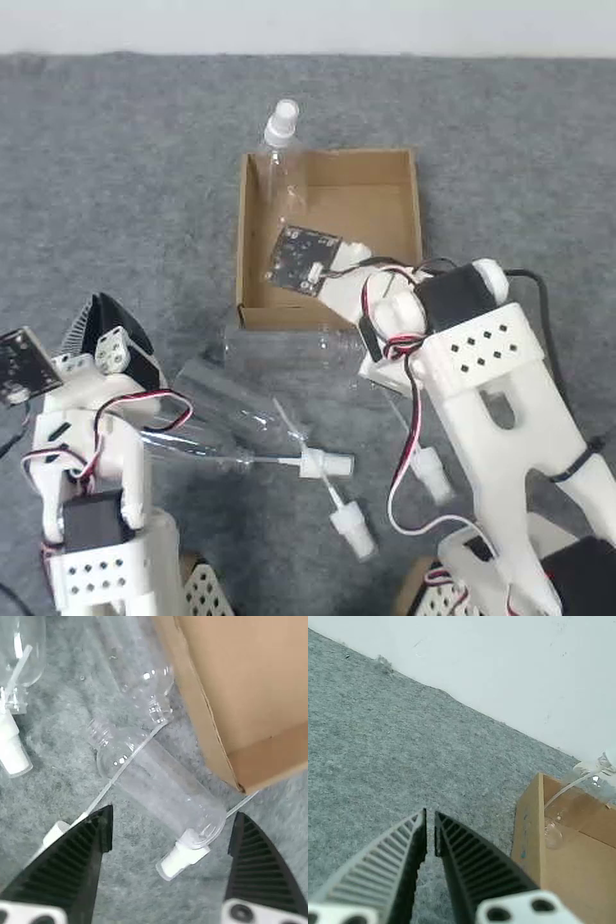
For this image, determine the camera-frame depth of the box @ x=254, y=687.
22 centimetres from the camera.

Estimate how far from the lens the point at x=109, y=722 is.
21 centimetres.

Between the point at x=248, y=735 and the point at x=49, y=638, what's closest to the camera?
The point at x=49, y=638 is in front.

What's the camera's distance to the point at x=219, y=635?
That's 20 centimetres.

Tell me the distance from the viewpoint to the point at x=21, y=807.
Depth: 21 centimetres.

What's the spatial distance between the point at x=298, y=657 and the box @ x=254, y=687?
I get 4 centimetres.

